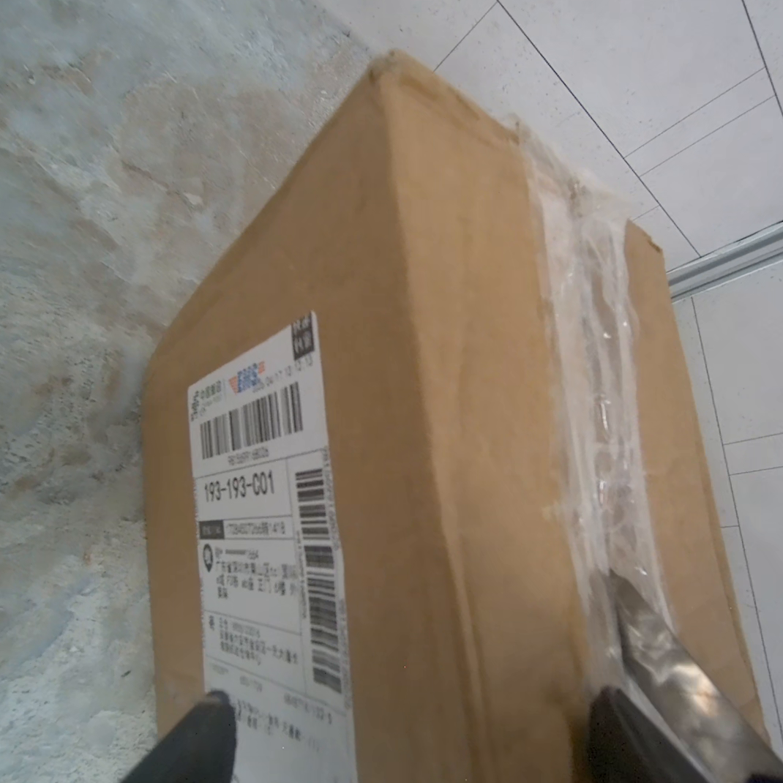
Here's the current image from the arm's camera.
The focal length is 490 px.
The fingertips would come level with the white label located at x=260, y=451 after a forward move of 4.5 centimetres.
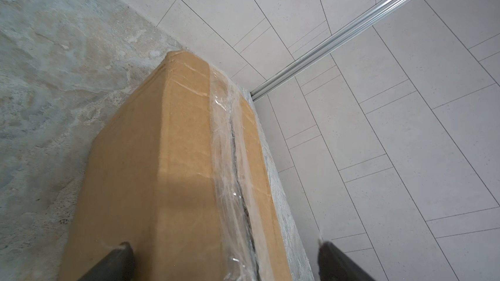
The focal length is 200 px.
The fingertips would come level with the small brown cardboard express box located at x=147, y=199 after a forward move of 2.2 centimetres.
